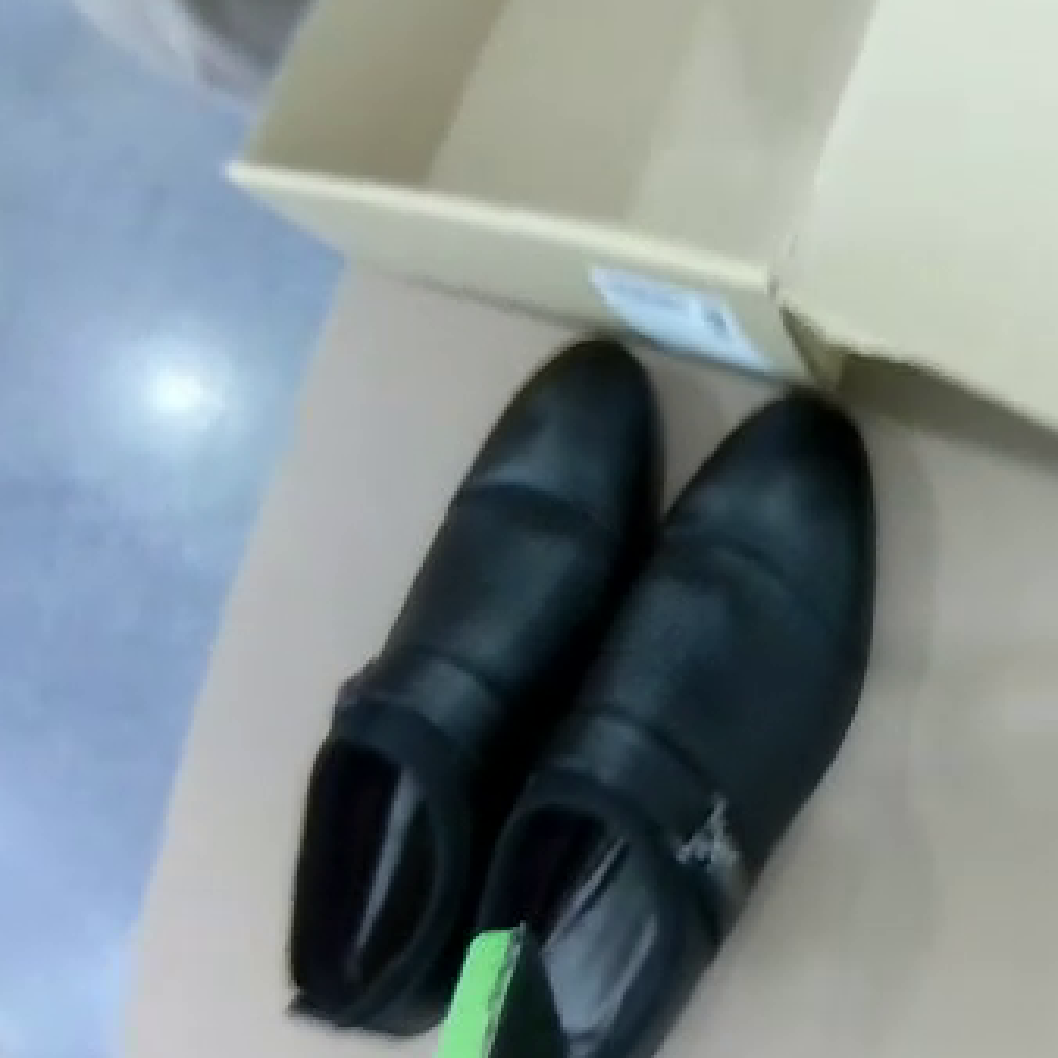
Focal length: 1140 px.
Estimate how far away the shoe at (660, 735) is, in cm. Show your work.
Real size ≈ 8.6 cm
Edges: (581, 694), (800, 809)
Apparent size = √((800 − 581)² + (809 − 694)²) = 247 px
Distance from the camera = focal length × real size / apparent size = 1140 × 8.6 / 247 = 39.7 cm
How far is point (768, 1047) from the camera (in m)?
0.42
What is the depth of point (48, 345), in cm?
176.2
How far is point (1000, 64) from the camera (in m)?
0.31
